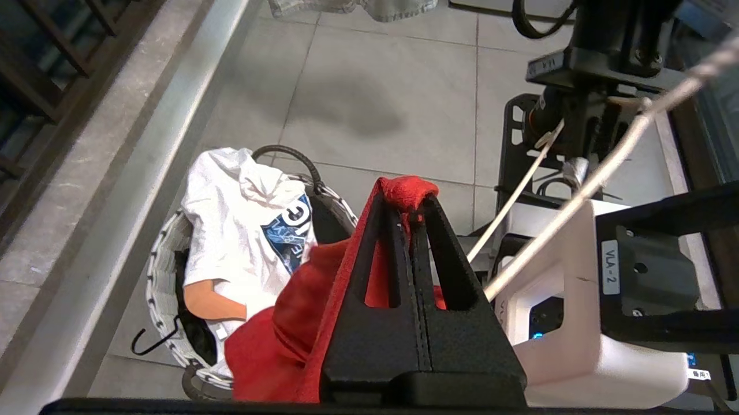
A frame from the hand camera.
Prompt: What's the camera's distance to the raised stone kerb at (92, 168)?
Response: Maybe 76.8 centimetres.

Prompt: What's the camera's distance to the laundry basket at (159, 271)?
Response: Maybe 63.5 centimetres.

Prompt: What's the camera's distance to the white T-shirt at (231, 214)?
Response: Maybe 65.8 centimetres.

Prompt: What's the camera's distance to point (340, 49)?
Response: Maybe 136.9 centimetres.

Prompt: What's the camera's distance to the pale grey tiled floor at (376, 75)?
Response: Maybe 131.7 centimetres.

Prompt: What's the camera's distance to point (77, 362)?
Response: Maybe 78.5 centimetres.

